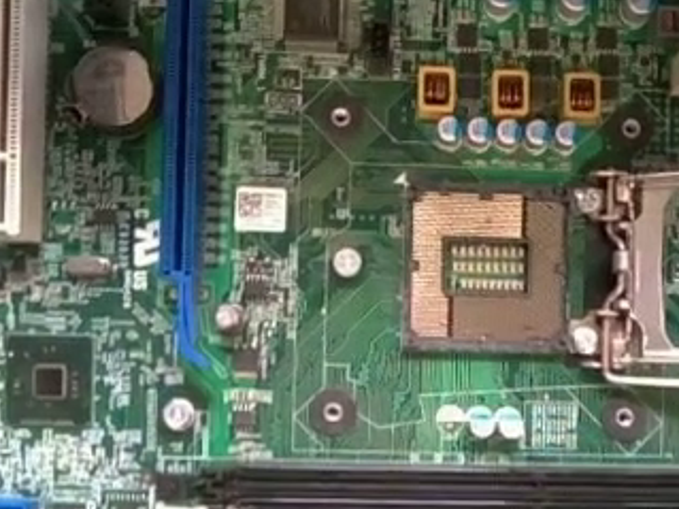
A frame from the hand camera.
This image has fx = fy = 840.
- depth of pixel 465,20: 0.222 metres
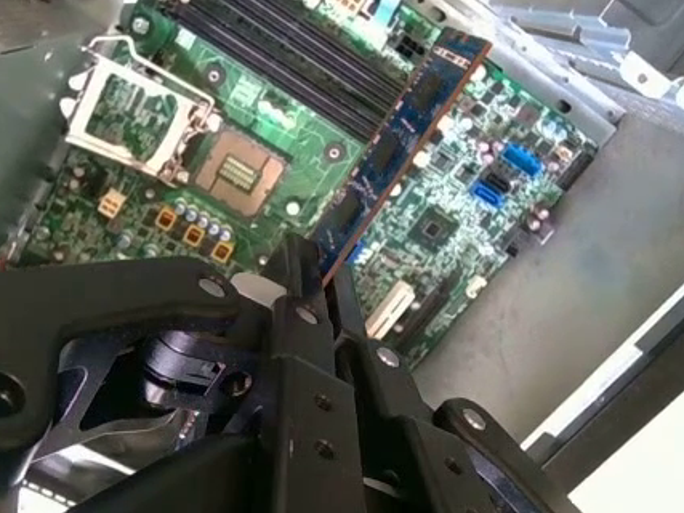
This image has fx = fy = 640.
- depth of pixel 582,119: 0.356 metres
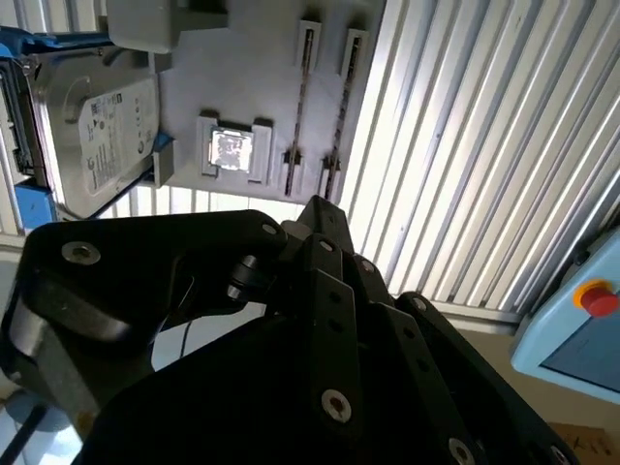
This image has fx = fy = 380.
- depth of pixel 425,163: 0.359 metres
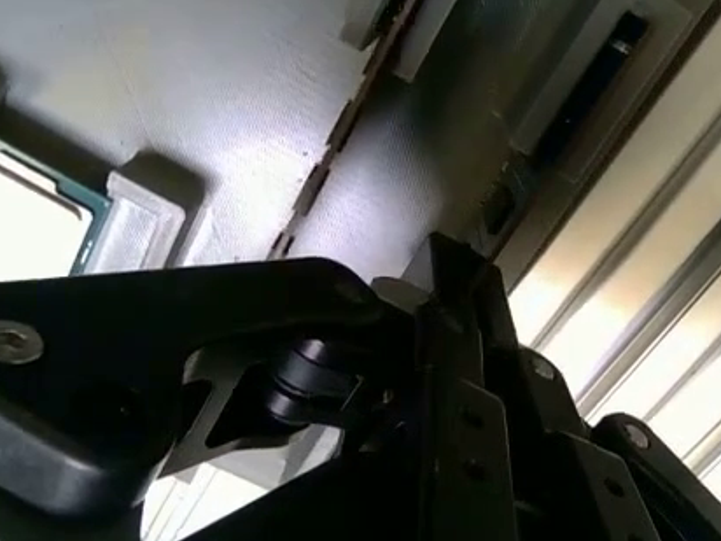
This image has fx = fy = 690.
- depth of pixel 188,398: 0.095 metres
